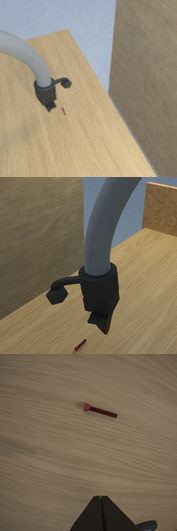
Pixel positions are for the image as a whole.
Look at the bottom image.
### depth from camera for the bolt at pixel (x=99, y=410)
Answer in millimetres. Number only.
113

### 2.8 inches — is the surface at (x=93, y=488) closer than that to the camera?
No

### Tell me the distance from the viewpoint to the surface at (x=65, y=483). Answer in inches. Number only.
6.8

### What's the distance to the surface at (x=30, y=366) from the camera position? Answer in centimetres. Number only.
9.4

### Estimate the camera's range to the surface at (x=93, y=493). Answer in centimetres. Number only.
18.5

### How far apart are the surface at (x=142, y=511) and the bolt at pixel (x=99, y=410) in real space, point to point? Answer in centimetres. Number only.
25.0

